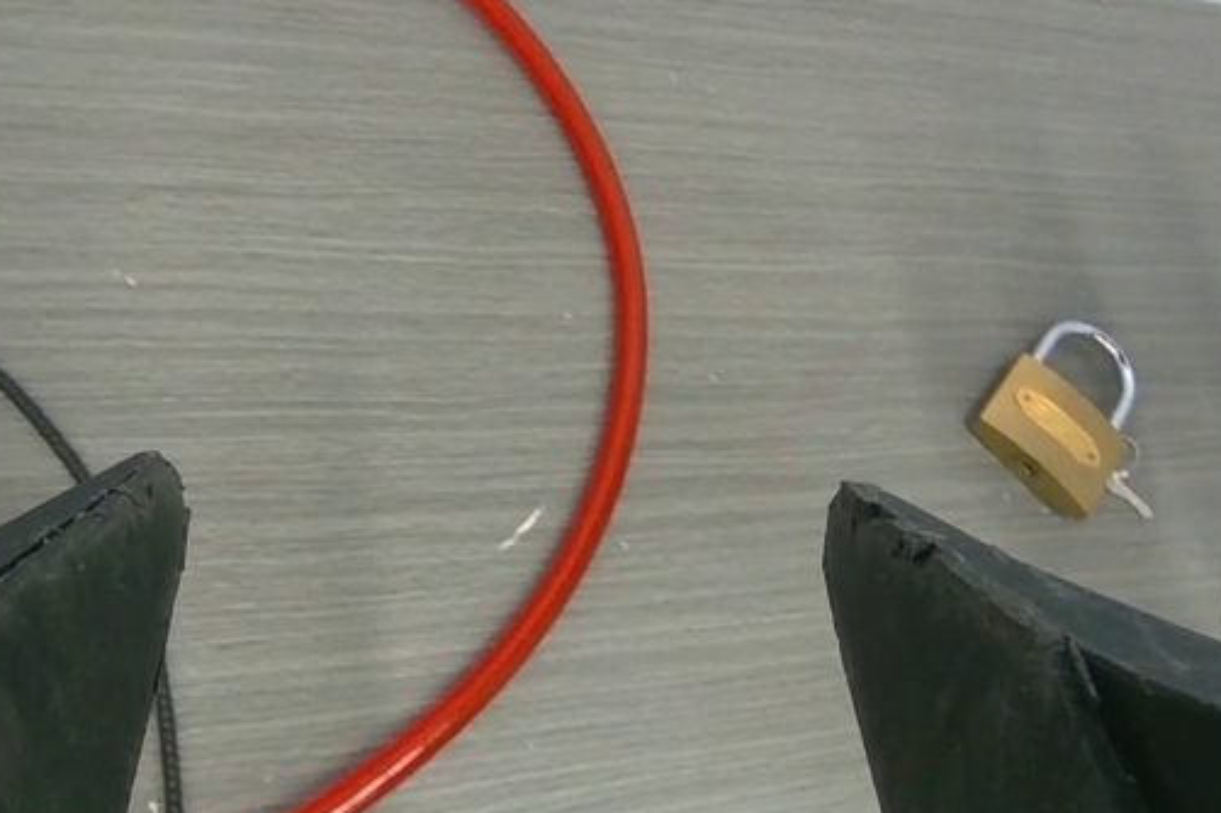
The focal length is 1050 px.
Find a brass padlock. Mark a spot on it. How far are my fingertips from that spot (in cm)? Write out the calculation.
Where the fingertips would meet: at (510, 502), depth: about 14.9 cm
Brass padlock: at (1044, 429), depth: about 48.7 cm
Forward = object depth - fingertip depth = 48.7 - 14.9 = 33.8 cm
Right of the fingertips: about 24.1 cm
Down from the fingertips: about 0.8 cm
Distance = sqrt(forward^2 + right^2 + down^2) = sqrt(33.8^2 + 24.1^2 + 0.8^2) = 41.5 cm
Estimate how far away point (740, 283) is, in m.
0.485
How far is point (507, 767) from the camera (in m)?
0.376
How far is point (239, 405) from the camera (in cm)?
39.5
